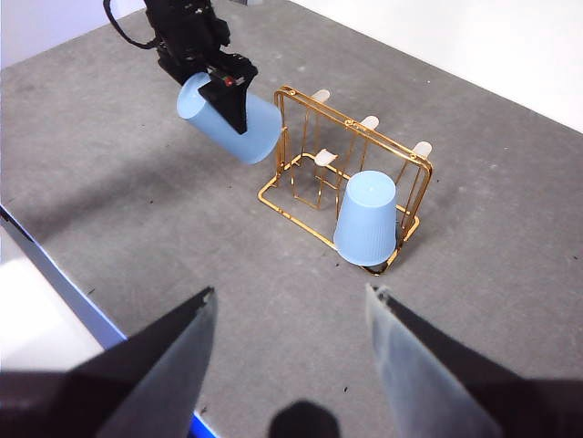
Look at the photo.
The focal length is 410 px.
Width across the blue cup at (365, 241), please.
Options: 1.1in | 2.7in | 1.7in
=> 2.7in
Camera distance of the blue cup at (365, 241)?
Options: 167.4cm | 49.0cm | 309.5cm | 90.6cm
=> 49.0cm
